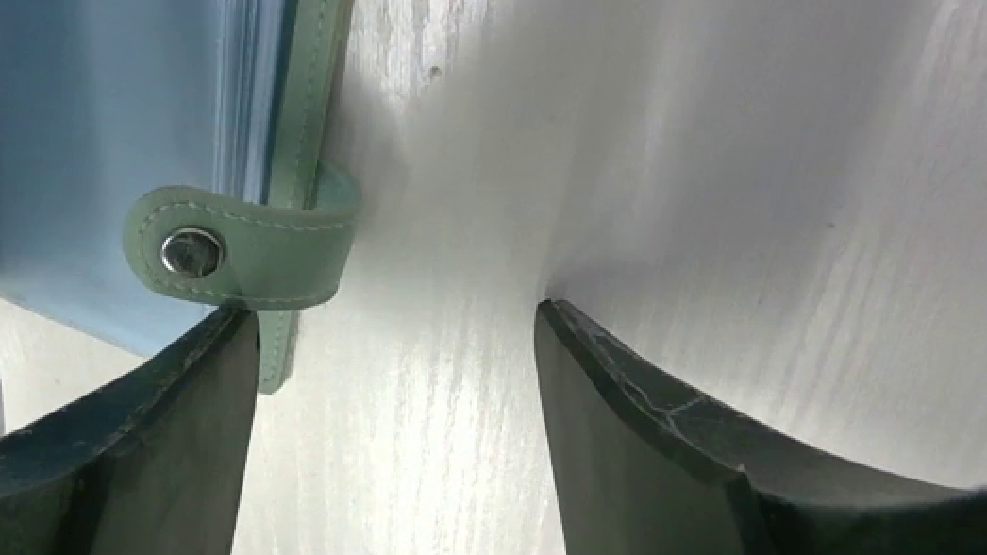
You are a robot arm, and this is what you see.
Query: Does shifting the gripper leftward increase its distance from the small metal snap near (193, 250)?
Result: no
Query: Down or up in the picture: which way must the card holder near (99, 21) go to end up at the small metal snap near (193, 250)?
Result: down
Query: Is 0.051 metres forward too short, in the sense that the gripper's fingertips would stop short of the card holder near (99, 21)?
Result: no
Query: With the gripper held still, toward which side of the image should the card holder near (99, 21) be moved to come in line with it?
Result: right
